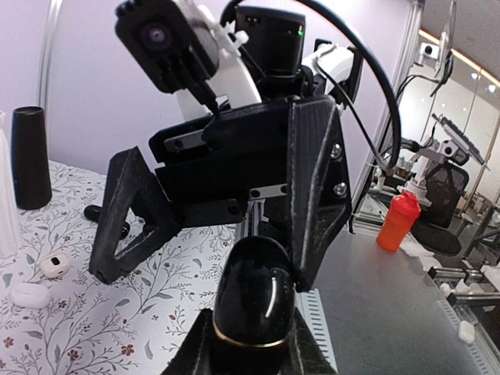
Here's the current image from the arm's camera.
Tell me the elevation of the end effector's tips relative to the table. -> 24.7 centimetres
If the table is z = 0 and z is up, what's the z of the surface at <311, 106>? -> 32.4 centimetres
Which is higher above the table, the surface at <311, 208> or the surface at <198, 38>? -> the surface at <198, 38>
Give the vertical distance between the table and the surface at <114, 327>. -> 0.0 centimetres
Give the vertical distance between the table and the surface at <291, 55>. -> 35.5 centimetres
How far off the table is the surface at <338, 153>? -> 30.7 centimetres
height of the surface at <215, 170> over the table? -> 27.1 centimetres
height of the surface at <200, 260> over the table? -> 0.0 centimetres
